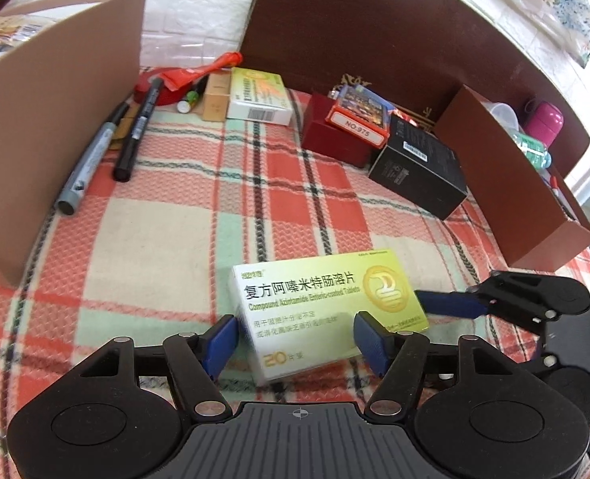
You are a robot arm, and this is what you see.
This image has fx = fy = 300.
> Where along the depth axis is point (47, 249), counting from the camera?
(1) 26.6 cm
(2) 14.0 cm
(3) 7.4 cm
2
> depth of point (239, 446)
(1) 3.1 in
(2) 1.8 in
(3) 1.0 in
2
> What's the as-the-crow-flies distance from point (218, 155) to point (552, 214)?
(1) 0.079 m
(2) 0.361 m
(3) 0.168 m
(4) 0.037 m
2
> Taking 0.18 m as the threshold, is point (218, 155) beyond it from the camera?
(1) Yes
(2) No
1
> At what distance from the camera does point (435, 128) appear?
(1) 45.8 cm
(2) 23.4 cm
1
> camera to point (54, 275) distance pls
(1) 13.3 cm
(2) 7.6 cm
1
